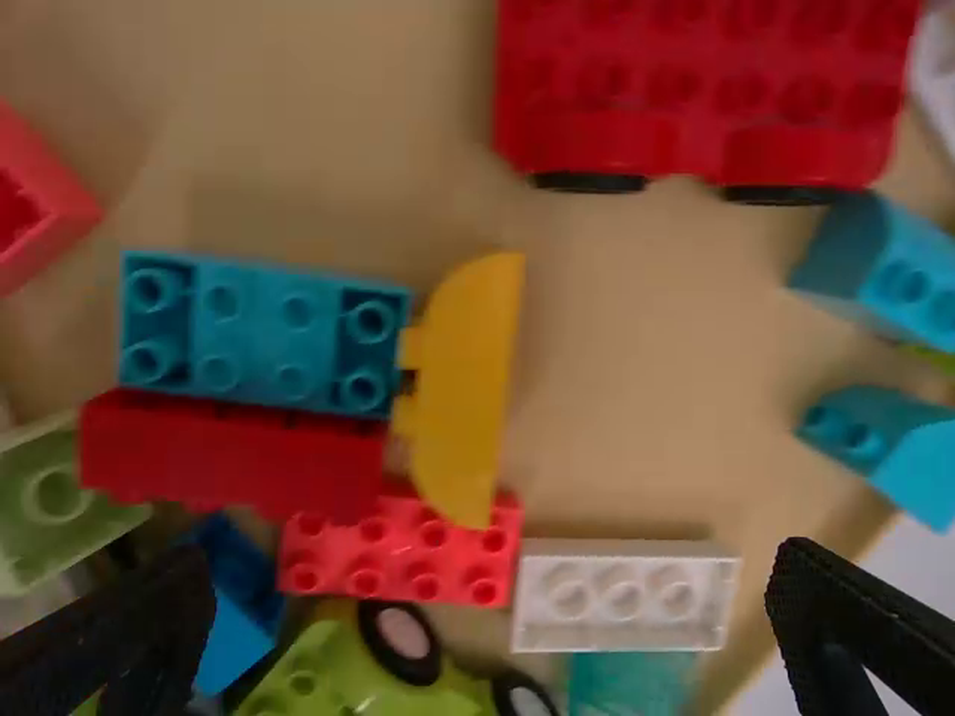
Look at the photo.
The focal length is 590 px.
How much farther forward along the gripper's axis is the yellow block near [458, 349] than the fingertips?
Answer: Roughly 4.8 cm ahead of the tips.
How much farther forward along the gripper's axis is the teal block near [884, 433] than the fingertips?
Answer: Roughly 5.7 cm ahead of the tips.
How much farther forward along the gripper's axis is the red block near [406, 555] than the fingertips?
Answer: Roughly 5.1 cm ahead of the tips.
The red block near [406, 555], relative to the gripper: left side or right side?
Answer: Should be left.
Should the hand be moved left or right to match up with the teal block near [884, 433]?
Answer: Hmm, right.
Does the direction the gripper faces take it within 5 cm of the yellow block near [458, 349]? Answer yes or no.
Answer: Yes.
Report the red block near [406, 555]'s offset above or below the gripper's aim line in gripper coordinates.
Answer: Move 4.6 cm down.
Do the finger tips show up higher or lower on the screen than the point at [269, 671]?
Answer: In the photo, the finger tips appear higher than the point at [269, 671].
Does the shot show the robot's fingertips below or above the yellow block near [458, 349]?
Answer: The robot's fingertips appear below the yellow block near [458, 349] in the shot.
